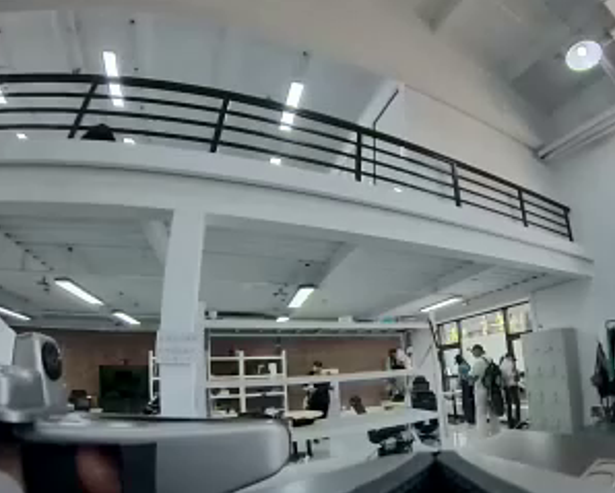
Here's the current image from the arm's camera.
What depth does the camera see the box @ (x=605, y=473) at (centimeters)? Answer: approx. 45.5 centimeters
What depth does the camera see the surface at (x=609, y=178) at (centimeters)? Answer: approx. 337.4 centimeters
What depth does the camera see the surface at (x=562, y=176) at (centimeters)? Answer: approx. 431.2 centimeters
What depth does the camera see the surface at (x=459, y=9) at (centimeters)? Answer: approx. 367.0 centimeters
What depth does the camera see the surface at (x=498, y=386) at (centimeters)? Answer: approx. 376.4 centimeters
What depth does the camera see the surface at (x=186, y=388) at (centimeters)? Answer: approx. 203.4 centimeters
